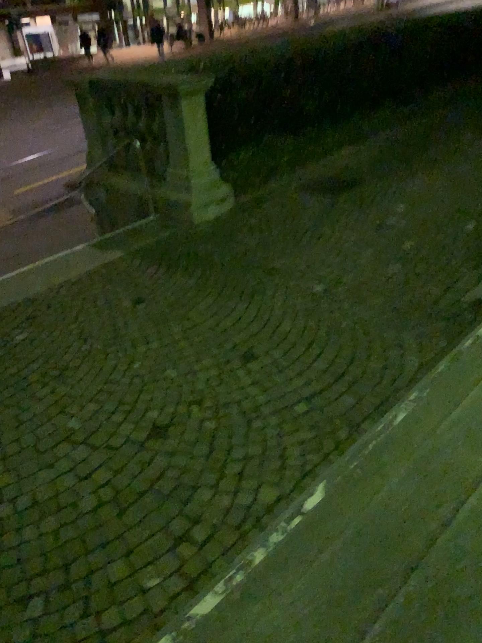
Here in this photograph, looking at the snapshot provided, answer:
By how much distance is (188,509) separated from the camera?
99.6 inches

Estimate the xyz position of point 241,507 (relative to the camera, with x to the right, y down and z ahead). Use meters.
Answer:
(0.01, 0.91, 2.49)

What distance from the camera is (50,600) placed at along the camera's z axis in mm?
2203

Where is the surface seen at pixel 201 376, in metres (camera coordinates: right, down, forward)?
(-0.25, 0.40, 3.44)

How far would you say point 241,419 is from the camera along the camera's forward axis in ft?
9.94

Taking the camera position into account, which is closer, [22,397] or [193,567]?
[193,567]

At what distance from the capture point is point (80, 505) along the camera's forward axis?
264 cm

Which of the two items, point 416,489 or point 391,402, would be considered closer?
point 416,489

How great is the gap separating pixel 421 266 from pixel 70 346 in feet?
9.20

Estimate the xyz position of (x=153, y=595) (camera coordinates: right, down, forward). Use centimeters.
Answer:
(-35, 113, 213)

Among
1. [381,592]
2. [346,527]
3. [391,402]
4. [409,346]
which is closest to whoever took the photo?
[381,592]

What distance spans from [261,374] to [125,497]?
1.14m

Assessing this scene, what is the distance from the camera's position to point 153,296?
14.9 ft

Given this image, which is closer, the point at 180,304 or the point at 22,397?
the point at 22,397

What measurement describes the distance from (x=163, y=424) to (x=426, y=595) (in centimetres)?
179

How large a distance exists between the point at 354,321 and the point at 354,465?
1.51 m

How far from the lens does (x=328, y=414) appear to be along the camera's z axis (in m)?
2.99

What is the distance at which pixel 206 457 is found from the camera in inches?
111

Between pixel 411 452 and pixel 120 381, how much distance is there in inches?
75.5

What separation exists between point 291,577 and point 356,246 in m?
3.13

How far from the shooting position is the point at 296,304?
162 inches

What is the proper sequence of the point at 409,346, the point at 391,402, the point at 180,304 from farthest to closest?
1. the point at 180,304
2. the point at 409,346
3. the point at 391,402

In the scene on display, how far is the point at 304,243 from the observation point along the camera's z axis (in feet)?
15.6
